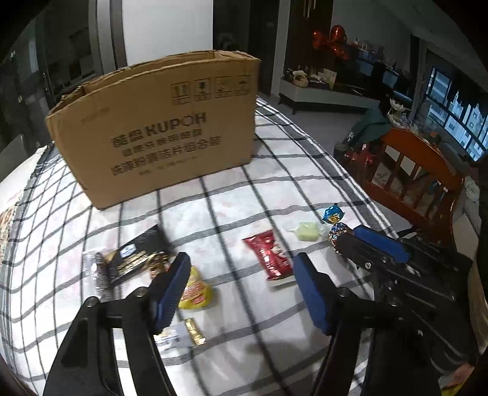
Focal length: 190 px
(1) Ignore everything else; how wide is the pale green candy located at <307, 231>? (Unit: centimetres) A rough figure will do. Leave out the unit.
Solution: 2
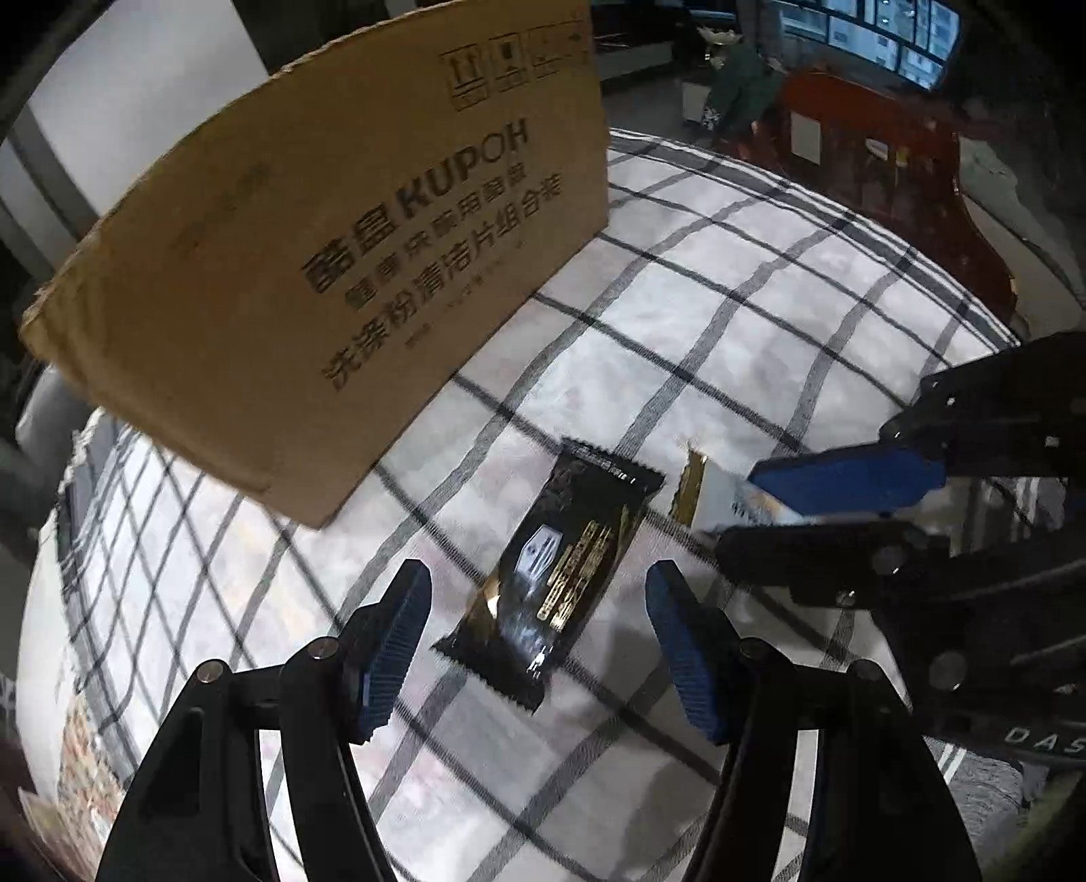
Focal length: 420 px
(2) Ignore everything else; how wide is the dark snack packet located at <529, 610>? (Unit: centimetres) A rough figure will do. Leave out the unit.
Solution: 4
